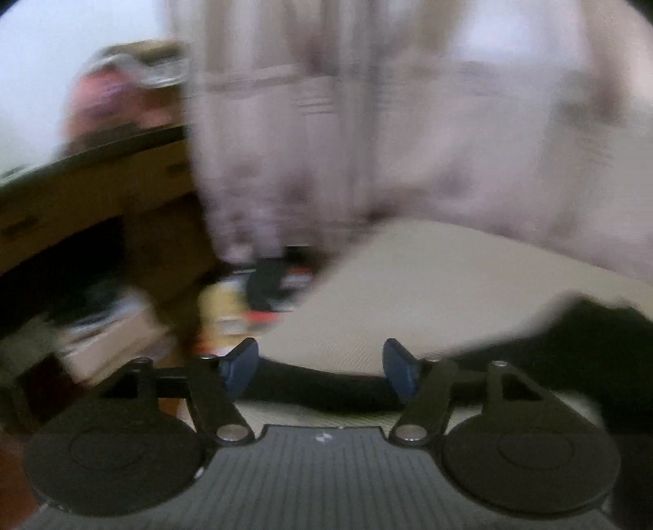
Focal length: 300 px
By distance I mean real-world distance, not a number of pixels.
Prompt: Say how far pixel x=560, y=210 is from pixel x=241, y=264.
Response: Close to 85.4 cm.

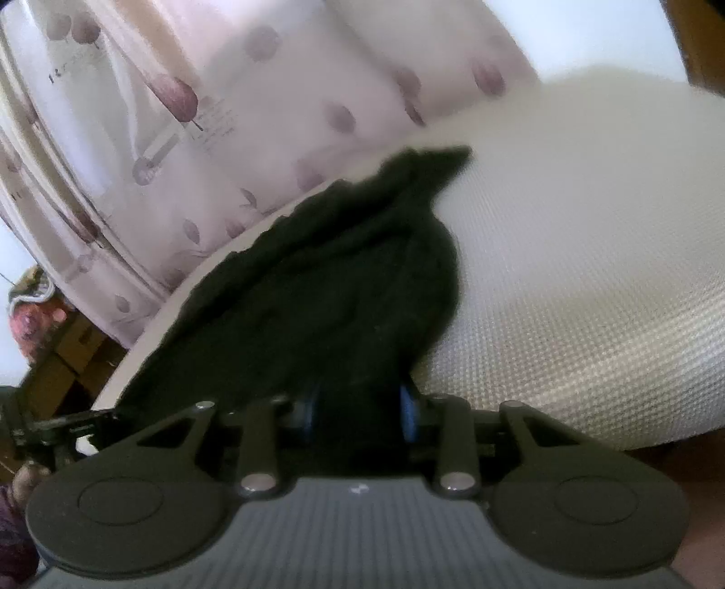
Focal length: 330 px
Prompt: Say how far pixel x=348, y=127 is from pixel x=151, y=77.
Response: Close to 46.7 cm.

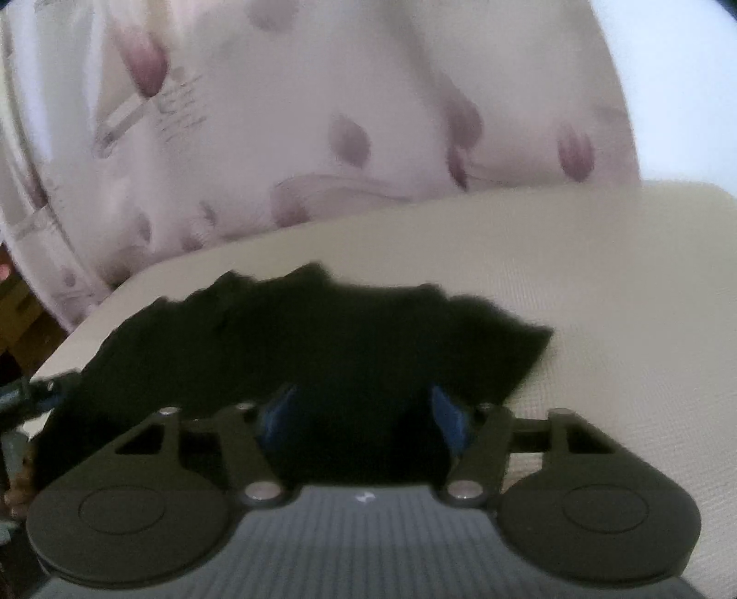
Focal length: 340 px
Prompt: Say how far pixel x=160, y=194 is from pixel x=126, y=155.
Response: Close to 12.5 cm.

